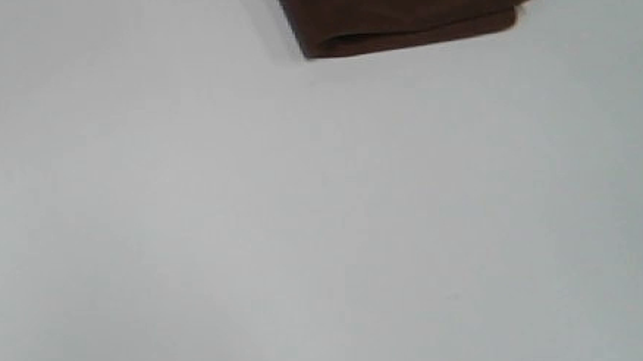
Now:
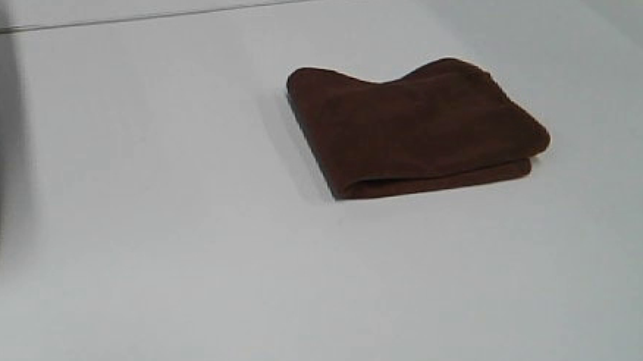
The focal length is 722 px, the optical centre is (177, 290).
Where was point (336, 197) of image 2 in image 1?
[307, 55]
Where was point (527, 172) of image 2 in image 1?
[513, 23]
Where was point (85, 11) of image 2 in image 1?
out of view
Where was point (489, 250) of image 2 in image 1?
[470, 115]
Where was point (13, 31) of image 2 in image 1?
out of view
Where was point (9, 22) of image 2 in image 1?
out of view
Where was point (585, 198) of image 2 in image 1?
[571, 54]
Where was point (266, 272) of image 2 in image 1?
[231, 146]
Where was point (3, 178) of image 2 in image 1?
out of view
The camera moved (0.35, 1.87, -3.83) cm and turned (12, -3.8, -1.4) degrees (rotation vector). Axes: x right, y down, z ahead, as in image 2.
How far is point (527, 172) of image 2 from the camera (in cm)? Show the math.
Match in image 1: (513, 23)
Lens distortion: small
With the camera's turn undone = (513, 23) rotated by (-12, 3.8, 1.4) degrees = (558, 187)
Shift in x = 558 - 527 = 31 px
Pixels from centre = 558 - 177 = 381 px
Depth = (focal length * move right - pixels from centre * move ahead) / shift = (722 * 0.35 - 381 * (-3.83)) / 31 = (252.7 - (-1459.23)) / 31 = 1711.93 / 31 = 55.2 cm
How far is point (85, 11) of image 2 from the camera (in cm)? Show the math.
Match in image 1: out of view, so can't triangulate
Depth ~ 70.8 cm
